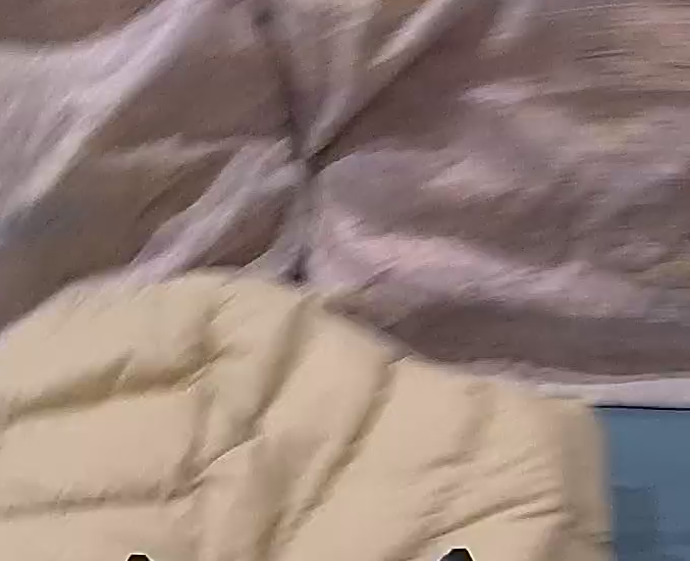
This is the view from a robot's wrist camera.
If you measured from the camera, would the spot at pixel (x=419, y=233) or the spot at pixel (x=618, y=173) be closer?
The spot at pixel (x=618, y=173)

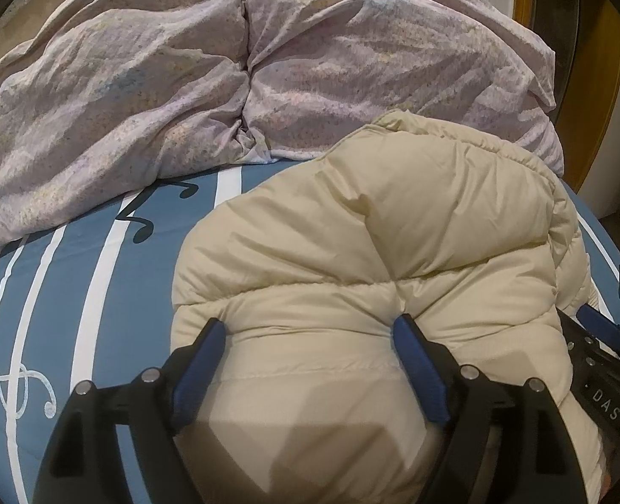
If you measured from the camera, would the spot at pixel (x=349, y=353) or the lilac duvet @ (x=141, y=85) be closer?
The spot at pixel (x=349, y=353)

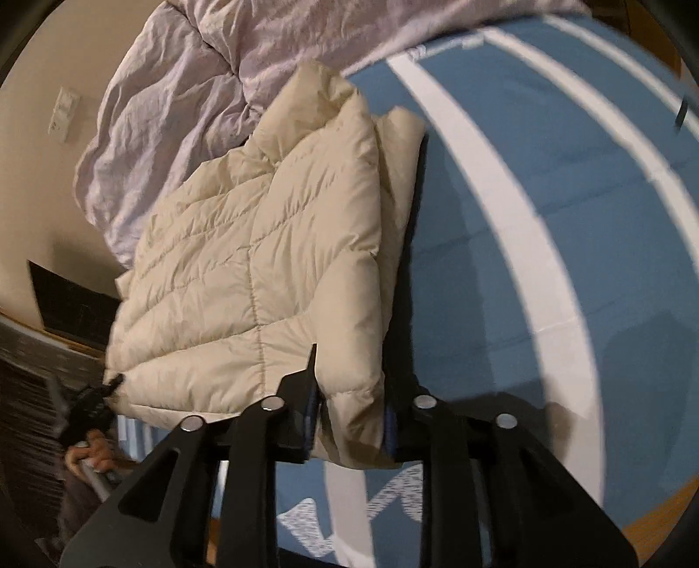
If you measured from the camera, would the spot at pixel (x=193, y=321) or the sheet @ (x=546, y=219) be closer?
The sheet @ (x=546, y=219)

